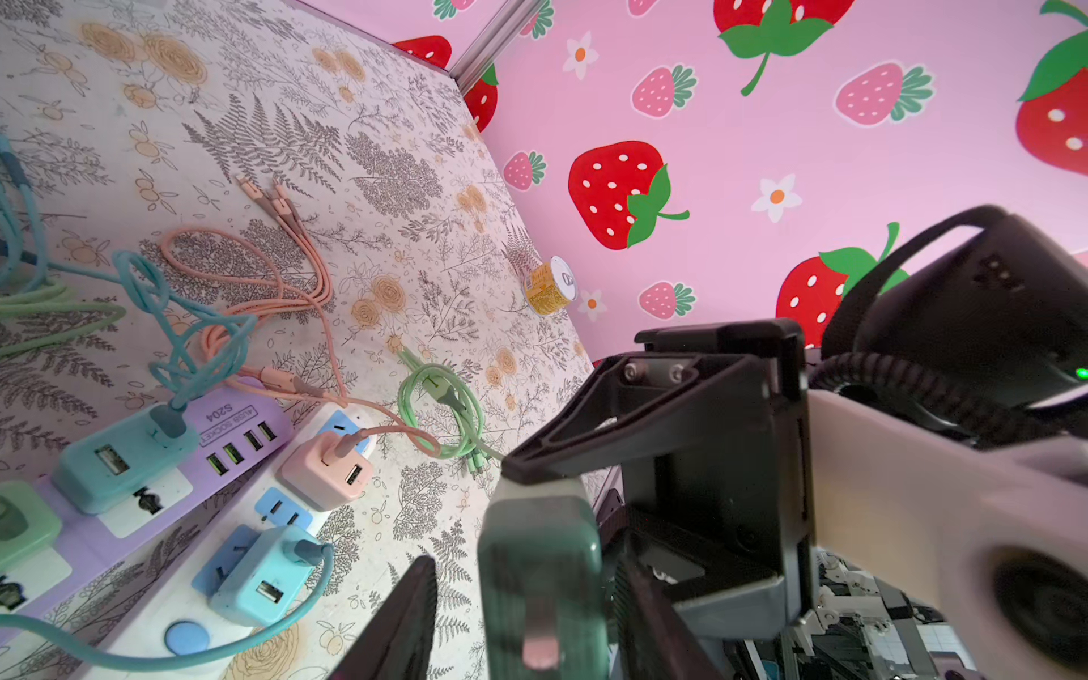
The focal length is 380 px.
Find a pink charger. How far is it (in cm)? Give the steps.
Location: (323, 471)
Edges: (314, 438), (346, 502)
Span in the image = √((346 - 314)² + (502 - 438)²) = 72 px
True span ≈ 4.1 cm
Depth = focal length × true span / span in the image = 380 × 4.1 / 72 = 21.6 cm
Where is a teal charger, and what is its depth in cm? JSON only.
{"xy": [107, 466], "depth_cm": 16.0}
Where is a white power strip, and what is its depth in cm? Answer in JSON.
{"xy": [266, 504], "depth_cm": 23.7}
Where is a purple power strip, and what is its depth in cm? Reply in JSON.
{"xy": [228, 414], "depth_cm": 23.6}
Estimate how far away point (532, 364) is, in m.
0.579
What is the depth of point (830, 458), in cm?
12.4
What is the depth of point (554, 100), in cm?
69.4
